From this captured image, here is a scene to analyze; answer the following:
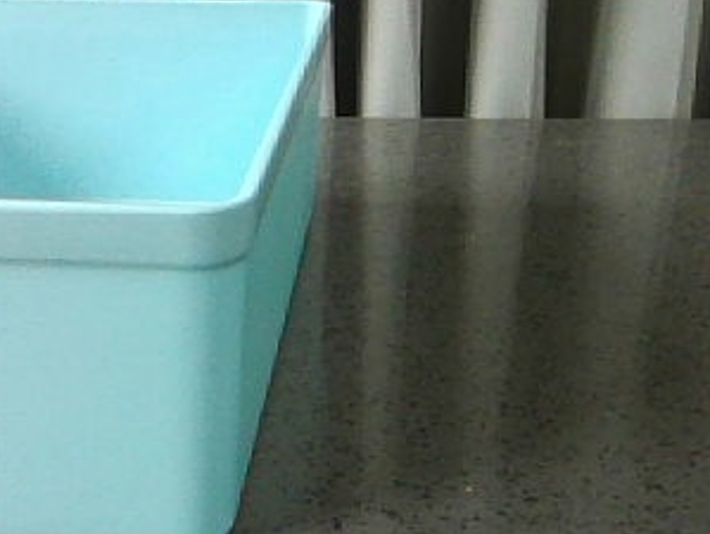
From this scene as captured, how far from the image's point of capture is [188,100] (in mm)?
566

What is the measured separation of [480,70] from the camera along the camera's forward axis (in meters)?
0.767

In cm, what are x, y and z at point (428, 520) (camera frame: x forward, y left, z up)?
(33.1, -2.1, -7.3)

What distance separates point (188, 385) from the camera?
28.3cm

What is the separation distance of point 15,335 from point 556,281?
28.2 centimetres

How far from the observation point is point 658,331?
17.86 inches

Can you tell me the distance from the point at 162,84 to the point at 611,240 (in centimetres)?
22.6

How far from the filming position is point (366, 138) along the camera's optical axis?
71.1 centimetres

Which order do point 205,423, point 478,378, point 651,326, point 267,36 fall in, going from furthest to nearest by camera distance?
point 267,36 → point 651,326 → point 478,378 → point 205,423

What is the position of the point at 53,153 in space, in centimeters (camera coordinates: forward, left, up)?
(59.0, 15.3, 5.8)

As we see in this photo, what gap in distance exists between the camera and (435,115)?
78.5 cm

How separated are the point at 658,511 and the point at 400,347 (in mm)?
131

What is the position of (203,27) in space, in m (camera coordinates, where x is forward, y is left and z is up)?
(0.551, 0.071, 0.112)

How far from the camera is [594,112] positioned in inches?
30.84

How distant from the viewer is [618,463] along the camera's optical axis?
0.361 meters

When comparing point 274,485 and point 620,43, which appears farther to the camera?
point 620,43

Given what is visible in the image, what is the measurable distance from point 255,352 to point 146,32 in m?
0.272

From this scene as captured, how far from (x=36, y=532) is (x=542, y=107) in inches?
21.95

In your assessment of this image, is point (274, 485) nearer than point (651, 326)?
Yes

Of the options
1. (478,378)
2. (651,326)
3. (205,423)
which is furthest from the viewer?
(651,326)

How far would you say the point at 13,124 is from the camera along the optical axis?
0.588 meters

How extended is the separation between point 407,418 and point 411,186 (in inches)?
10.14
